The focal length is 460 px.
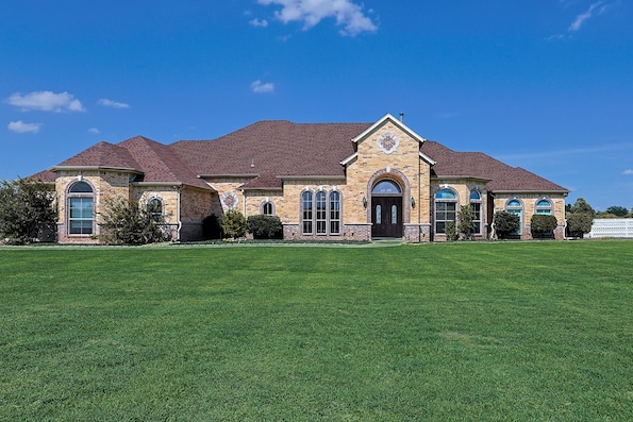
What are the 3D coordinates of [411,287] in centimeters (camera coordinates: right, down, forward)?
(201, 163, 979)

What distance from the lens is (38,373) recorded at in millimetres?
4601

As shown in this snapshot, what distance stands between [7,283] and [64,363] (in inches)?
265

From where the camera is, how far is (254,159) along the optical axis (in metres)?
33.4

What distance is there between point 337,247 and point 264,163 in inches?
512

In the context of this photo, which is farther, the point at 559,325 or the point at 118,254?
the point at 118,254

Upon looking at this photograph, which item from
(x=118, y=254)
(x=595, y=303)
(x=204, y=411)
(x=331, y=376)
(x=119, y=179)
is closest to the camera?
(x=204, y=411)

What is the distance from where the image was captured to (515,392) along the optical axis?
166 inches

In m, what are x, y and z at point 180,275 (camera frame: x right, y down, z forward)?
(-3.43, 1.63, 11.46)

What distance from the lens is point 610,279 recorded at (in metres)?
10.6

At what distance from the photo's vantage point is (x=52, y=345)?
5.50m

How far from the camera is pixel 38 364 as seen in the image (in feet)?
16.0

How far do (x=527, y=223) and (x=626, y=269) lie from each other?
20.8 m

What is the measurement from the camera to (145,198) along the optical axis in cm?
2765

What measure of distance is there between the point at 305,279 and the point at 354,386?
6.72 meters

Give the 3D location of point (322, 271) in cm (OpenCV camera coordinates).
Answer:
(17, 164, 1241)

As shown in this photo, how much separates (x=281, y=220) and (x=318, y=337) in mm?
23724

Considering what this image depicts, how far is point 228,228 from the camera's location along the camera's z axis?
88.6 feet

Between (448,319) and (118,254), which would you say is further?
(118,254)

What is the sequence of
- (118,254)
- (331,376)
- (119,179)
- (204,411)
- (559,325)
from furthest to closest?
(119,179), (118,254), (559,325), (331,376), (204,411)

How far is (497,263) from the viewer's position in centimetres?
1419

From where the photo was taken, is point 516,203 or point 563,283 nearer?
point 563,283

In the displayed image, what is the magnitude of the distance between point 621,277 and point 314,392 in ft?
31.6
